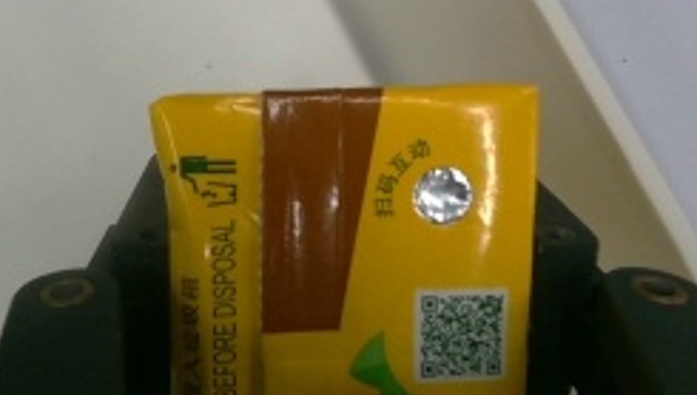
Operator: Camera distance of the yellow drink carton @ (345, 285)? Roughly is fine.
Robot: 7 cm
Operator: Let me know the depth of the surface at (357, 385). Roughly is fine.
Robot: 8 cm
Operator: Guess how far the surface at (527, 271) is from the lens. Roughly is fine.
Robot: 8 cm
